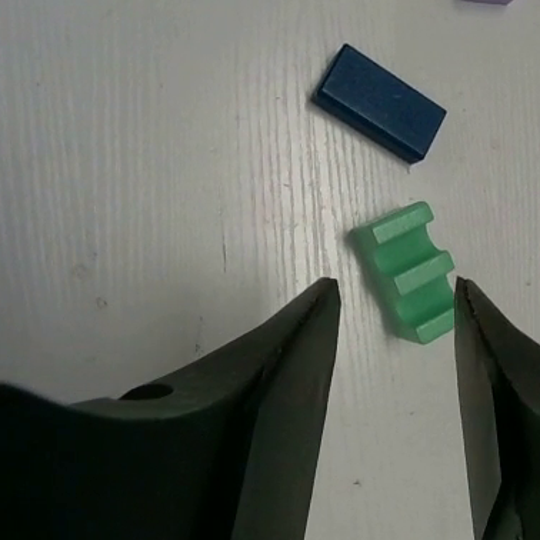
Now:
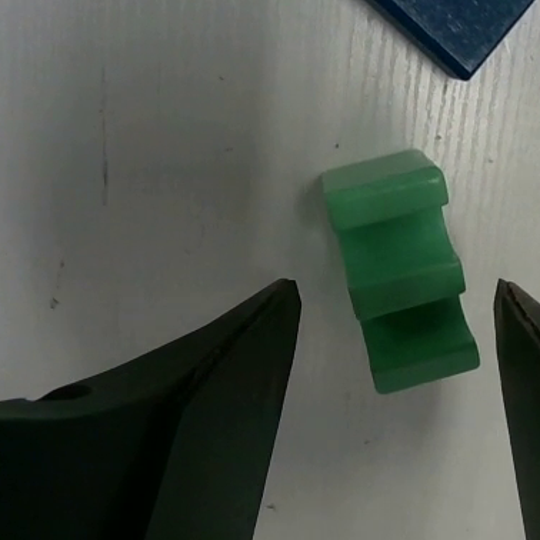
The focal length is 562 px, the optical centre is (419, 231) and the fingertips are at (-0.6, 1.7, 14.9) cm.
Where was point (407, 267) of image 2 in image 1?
[417, 260]
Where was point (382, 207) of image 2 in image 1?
[396, 228]
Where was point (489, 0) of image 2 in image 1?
[424, 118]
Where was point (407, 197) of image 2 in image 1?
[409, 219]
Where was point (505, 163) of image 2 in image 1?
[450, 207]
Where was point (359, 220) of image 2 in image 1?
[384, 237]
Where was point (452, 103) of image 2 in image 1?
[414, 180]
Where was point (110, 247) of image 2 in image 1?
[230, 301]
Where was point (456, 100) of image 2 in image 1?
[416, 178]
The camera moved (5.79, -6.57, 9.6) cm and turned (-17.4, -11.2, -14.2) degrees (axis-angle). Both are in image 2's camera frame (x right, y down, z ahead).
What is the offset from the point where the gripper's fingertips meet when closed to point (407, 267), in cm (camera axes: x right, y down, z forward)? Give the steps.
In image 1: (417, 260)
Lens distortion: small
Without the rotation = (417, 260) rotated by (17.4, 11.2, 14.2) degrees = (544, 99)
Disparity in y = 99 - 267 = -168 px
Pixels from centre = 99 - 231 = -132 px
Depth = (focal length · move down - pixels from centre · move ahead) / disparity = (562 · (-6.57) - (-132) · 9.6) / (-168) = (-3692.34 - (-1267.2)) / (-168) = -2425.14 / (-168) = 14.4 cm
Right of the camera = (x - centre x) · depth / focal length = (407 - 419) · 14.4 / 562 = -0.3 cm
Down from the camera = (y - centre y) · depth / focal length = (267 - 231) · 14.4 / 562 = 0.9 cm
Offset = (right, down, depth) - fingertips = (-0.3, 0.9, 14.4) - (-0.6, 1.7, 14.9) = (0.3, -0.8, -0.5) cm
If I closed now, would that point be between the fingertips? yes
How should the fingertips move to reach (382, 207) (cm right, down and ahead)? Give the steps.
In image 1: (396, 228)
Lens distortion: small
Without the rotation = (396, 228) rotated by (17.4, 11.2, 14.2) degrees = (532, 60)
Disparity in x = 532 - 382 = 150 px
Pixels from centre = 532 - 419 = 113 px
Depth = (focal length · move right - pixels from centre · move ahead) / disparity = (562 · 5.79 - 113 · 9.6) / 150 = (3253.98 - 1084.8) / 150 = 2169.18 / 150 = 14.5 cm
Right of the camera = (x - centre x) · depth / focal length = (382 - 419) · 14.5 / 562 = -1.0 cm
Down from the camera = (y - centre y) · depth / focal length = (207 - 231) · 14.5 / 562 = -0.6 cm
Offset = (right, down, depth) - fingertips = (-1.0, -0.6, 14.5) - (-0.6, 1.7, 14.9) = (-0.4, -2.3, -0.4) cm
If I closed now, would that point be between the fingertips? maybe
